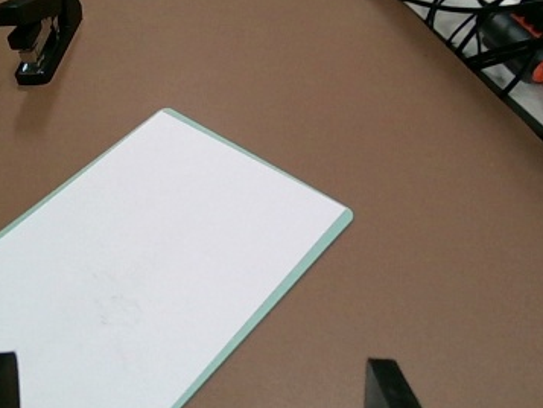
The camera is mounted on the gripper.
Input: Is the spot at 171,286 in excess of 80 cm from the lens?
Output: no
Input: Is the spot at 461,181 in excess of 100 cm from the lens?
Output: no
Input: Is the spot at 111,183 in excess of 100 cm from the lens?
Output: no
